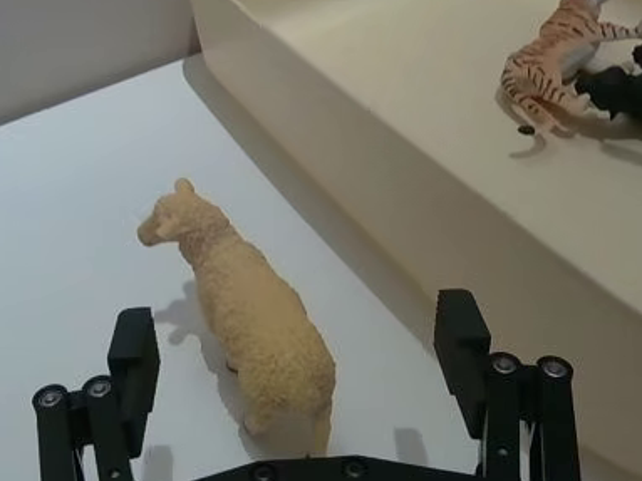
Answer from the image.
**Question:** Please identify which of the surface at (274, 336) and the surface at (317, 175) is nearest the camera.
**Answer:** the surface at (274, 336)

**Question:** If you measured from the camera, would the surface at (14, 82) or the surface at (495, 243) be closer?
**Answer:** the surface at (495, 243)

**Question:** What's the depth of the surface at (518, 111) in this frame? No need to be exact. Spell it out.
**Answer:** thirty-three centimetres

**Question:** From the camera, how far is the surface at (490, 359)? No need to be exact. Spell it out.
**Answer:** sixteen centimetres

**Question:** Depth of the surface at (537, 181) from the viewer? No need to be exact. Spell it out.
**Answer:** thirty centimetres

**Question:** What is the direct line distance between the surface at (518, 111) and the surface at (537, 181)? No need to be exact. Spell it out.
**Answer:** five centimetres

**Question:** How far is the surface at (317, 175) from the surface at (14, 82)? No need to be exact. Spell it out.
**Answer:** eighteen centimetres

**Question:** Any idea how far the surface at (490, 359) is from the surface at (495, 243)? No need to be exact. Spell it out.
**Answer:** four centimetres

